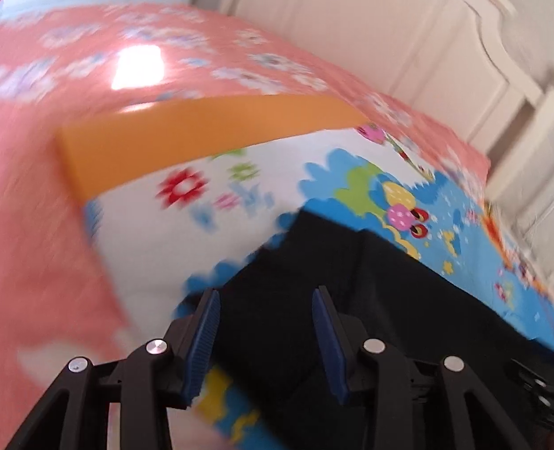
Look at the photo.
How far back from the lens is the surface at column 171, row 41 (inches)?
21.7in

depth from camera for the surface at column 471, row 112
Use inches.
26.7in

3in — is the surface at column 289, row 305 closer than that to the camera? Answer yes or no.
No

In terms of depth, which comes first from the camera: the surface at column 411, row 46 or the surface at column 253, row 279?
The surface at column 253, row 279

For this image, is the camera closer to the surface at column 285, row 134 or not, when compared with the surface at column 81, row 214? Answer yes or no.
No

